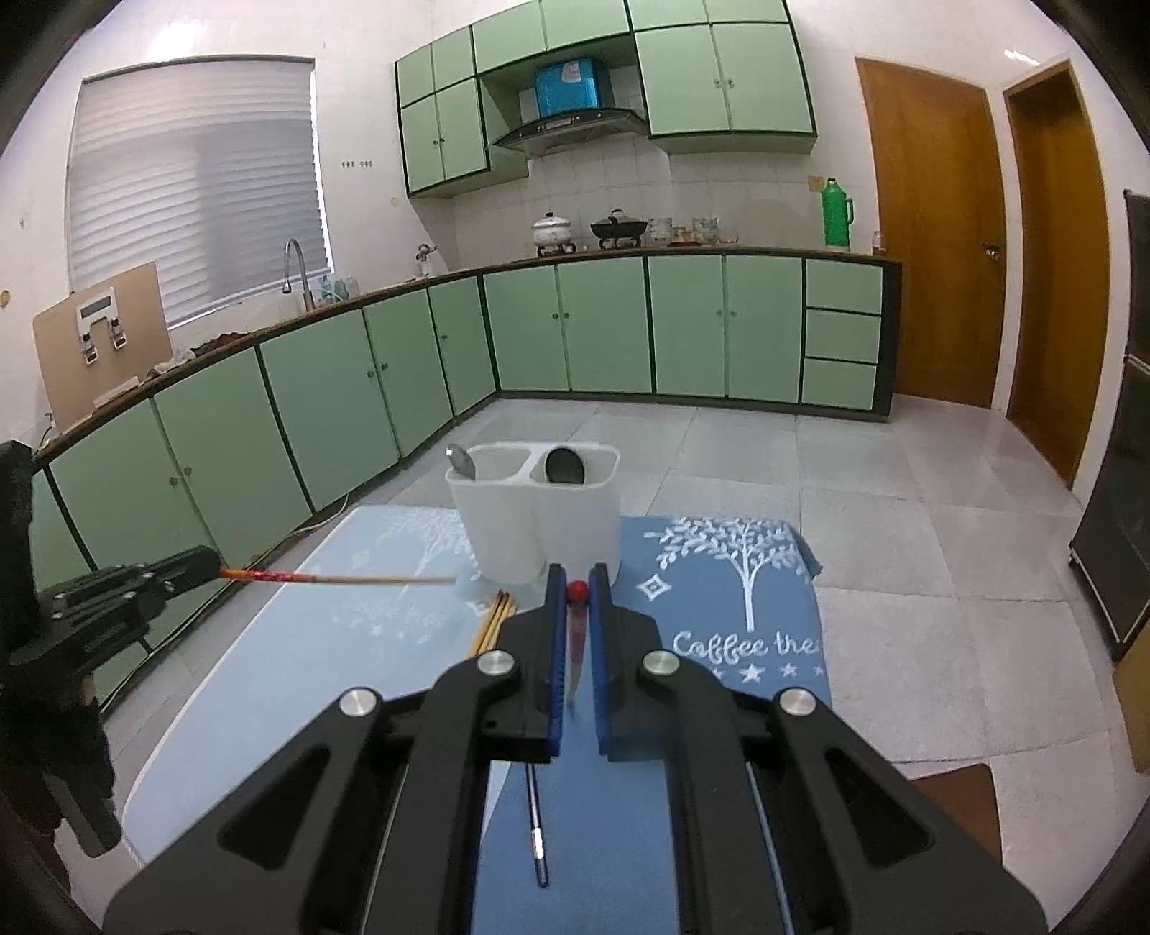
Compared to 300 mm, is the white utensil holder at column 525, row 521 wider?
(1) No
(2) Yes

1

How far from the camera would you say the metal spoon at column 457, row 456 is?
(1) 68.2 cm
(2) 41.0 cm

2

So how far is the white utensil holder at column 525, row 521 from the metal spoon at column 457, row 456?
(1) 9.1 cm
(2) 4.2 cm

1

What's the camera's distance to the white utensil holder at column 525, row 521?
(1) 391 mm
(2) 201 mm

1

